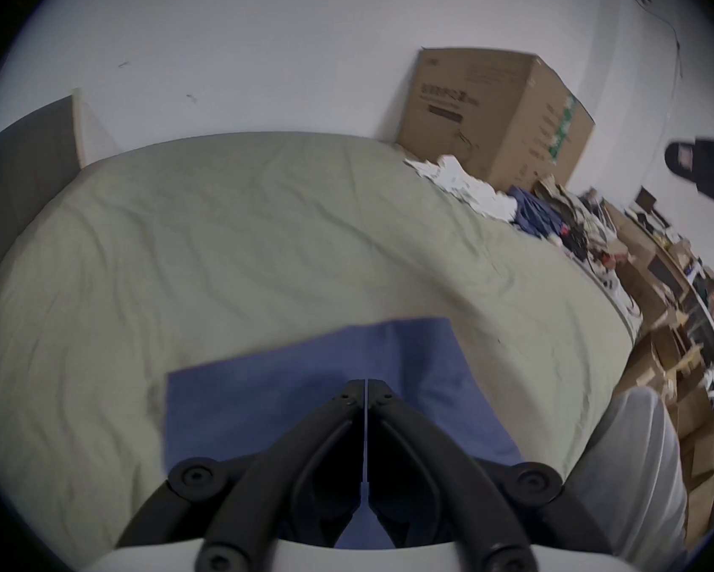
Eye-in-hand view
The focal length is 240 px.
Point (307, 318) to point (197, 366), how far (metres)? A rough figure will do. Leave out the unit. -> 0.11
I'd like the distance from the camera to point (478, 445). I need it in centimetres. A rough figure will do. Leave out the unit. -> 16
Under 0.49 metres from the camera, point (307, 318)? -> Yes
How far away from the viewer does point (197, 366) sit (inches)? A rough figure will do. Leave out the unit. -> 7
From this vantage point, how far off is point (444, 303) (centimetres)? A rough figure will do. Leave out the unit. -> 28
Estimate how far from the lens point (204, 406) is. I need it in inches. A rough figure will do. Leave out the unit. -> 6
